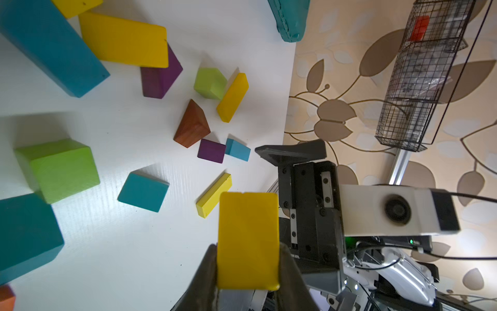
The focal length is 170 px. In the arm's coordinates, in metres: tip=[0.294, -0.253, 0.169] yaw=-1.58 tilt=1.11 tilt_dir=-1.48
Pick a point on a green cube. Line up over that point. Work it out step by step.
Green cube: at (57, 164)
Where the gripper would land: (96, 184)
Error right in the image ~ -0.025 m
Error up in the image ~ 0.035 m
Image right, in the arm's axes = (cos(yaw), sin(yaw)) = (cos(-1.58), sin(-1.58)) = (-0.009, -1.000)
Image up, in the arm's axes = (-sin(yaw), cos(yaw)) = (1.000, -0.009)
Move = error right * image right + error up * image up = -0.025 * (-0.009, -1.000) + 0.035 * (1.000, -0.009) = (0.035, 0.025) m
New position = tip + move = (0.294, -0.253) + (0.035, 0.025) = (0.329, -0.228) m
Distance to move = sqrt(0.035**2 + 0.025**2) = 0.043 m
Lined up to begin with (within 0.02 m)? 0.043 >= 0.02, so no
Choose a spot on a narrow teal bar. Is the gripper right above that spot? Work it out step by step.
Narrow teal bar: at (42, 40)
Where the gripper would land: (96, 184)
Error right in the image ~ -0.007 m
Error up in the image ~ 0.104 m
Image right, in the arm's axes = (cos(yaw), sin(yaw)) = (cos(-1.58), sin(-1.58)) = (-0.009, -1.000)
Image up, in the arm's axes = (-sin(yaw), cos(yaw)) = (1.000, -0.009)
Move = error right * image right + error up * image up = -0.007 * (-0.009, -1.000) + 0.104 * (1.000, -0.009) = (0.104, 0.006) m
New position = tip + move = (0.294, -0.253) + (0.104, 0.006) = (0.398, -0.247) m
Distance to move = sqrt(0.104**2 + 0.006**2) = 0.104 m
Lined up (within 0.02 m)? 0.104 >= 0.02, so no
